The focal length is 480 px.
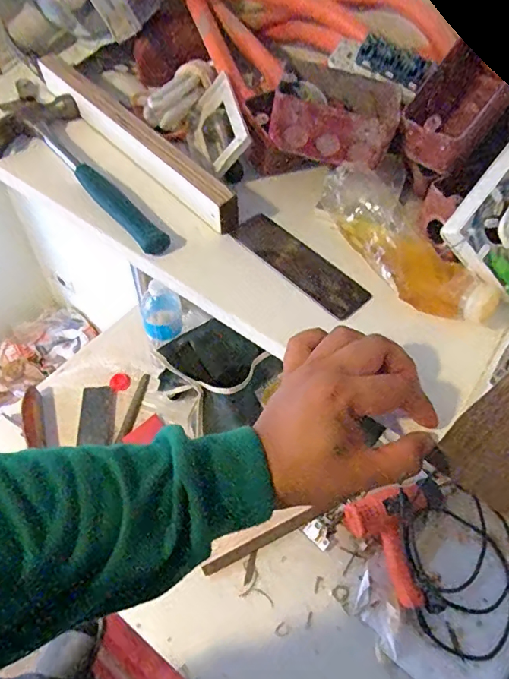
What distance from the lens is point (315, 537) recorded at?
850 millimetres

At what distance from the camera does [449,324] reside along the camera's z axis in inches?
14.60

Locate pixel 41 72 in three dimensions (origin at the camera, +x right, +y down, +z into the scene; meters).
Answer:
(-0.233, -0.292, 0.523)

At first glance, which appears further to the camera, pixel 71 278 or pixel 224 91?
pixel 71 278

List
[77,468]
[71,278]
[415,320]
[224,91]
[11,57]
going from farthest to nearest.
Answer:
[71,278] → [11,57] → [224,91] → [415,320] → [77,468]

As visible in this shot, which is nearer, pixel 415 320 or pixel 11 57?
pixel 415 320

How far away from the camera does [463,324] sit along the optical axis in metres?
0.369

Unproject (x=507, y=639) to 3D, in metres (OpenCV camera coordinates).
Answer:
(0.414, 0.489, 0.782)

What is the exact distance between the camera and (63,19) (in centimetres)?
56.2

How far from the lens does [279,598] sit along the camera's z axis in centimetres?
81.0

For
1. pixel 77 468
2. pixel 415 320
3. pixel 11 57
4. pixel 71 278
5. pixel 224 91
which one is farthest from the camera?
pixel 71 278

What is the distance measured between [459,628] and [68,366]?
2.919ft

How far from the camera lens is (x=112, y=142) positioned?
518 mm

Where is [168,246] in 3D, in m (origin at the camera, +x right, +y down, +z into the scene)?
(-0.074, -0.080, 0.410)

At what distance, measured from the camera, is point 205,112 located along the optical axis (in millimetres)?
501

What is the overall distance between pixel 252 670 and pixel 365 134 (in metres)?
0.783

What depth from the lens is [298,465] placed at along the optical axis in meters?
0.293

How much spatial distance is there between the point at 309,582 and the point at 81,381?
1.969 feet

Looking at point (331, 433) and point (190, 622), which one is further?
point (190, 622)

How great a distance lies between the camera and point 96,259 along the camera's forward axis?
1.730m

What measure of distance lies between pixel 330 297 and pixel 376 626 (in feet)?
2.138

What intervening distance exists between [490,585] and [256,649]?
16.35 inches

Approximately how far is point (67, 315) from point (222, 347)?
1.151m
